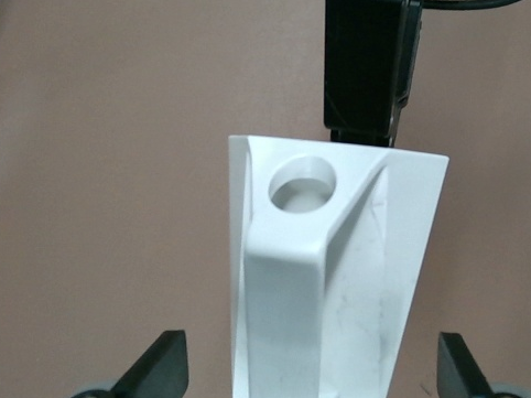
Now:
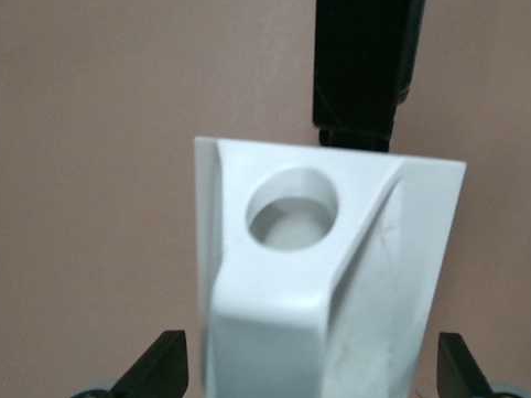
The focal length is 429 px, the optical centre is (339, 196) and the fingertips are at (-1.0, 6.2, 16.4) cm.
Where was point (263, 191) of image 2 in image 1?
[281, 173]
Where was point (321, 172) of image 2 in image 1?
[324, 159]
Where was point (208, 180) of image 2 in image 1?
[240, 168]
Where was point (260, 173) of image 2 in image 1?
[279, 160]
